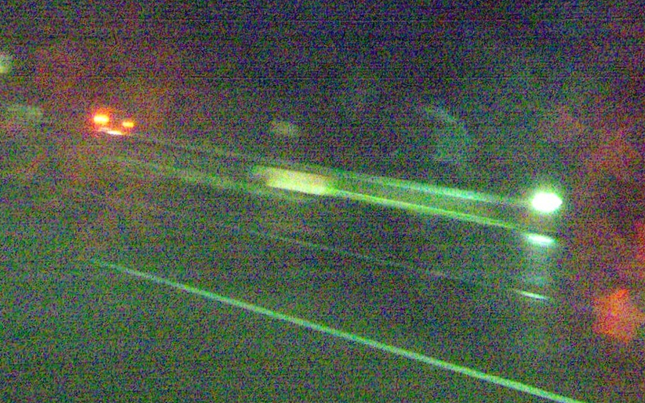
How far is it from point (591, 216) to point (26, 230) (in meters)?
15.4

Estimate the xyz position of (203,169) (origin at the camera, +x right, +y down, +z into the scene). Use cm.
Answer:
(-269, -72, 1681)

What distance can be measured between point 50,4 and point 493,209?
18.6 m

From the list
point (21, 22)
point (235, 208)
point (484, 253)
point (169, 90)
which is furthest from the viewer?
point (169, 90)

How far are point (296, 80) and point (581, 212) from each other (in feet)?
66.3

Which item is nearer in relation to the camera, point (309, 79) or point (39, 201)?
point (39, 201)

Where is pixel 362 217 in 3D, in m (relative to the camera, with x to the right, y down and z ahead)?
(0.86, 0.31, 15.59)

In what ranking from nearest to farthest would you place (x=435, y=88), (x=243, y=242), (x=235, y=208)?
(x=243, y=242)
(x=235, y=208)
(x=435, y=88)

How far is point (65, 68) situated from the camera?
2831 cm

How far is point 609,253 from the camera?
45.6 ft

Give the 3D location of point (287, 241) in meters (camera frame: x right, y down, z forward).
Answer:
(-0.50, 0.55, 10.85)

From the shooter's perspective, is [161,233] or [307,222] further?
[307,222]

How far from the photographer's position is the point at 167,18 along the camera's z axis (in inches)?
2104

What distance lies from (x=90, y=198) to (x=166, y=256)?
17.3ft

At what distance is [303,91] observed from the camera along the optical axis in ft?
122

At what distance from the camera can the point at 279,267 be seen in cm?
878

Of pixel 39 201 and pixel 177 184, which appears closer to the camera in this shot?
pixel 39 201

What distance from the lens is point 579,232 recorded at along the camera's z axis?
19803 millimetres

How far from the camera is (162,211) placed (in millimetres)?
12405

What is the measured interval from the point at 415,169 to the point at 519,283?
3315 cm

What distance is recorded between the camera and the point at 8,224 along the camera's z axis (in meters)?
9.12

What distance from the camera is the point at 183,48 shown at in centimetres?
5456

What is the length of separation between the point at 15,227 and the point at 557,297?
21.5 ft
